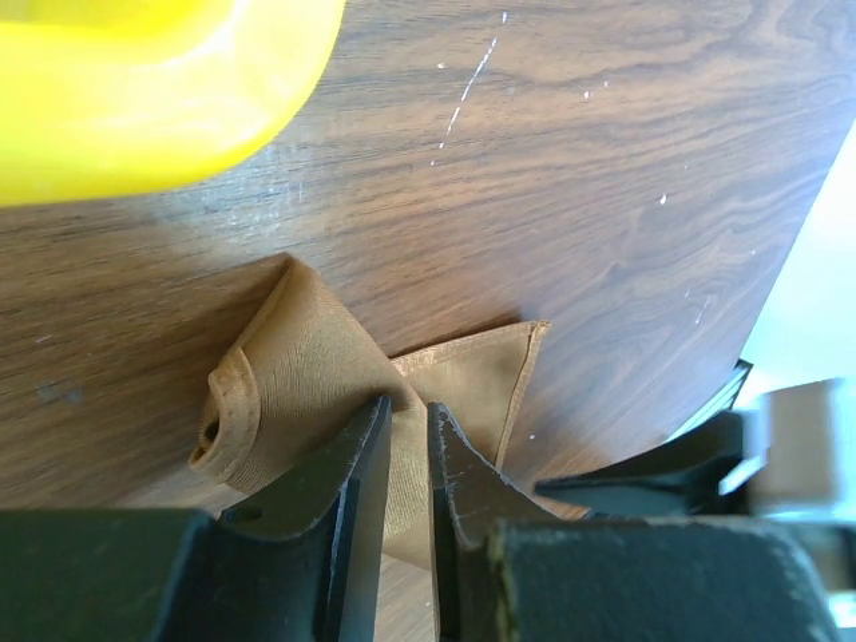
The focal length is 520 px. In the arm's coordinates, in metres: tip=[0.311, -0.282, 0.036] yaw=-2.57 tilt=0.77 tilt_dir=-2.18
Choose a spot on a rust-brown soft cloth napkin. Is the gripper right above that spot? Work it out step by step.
Rust-brown soft cloth napkin: at (304, 364)
Going straight down, the gripper lands at: (377, 387)
Error right in the picture: about -0.022 m
Error up in the picture: about 0.019 m
Picture right, in the arm's axes = (cos(yaw), sin(yaw)) = (cos(-2.57), sin(-2.57)) = (-0.841, -0.541)
Picture up, in the arm's axes = (-sin(yaw), cos(yaw)) = (0.541, -0.841)
Move = error right * picture right + error up * picture up = -0.022 * (-0.841, -0.541) + 0.019 * (0.541, -0.841) = (0.029, -0.004) m
Goal = tip + move = (0.311, -0.282) + (0.029, -0.004) = (0.340, -0.286) m
Distance to move = sqrt(0.029^2 + (-0.004)^2) = 0.029 m
Lined up (within 0.02 m)? 0.029 >= 0.02, so no
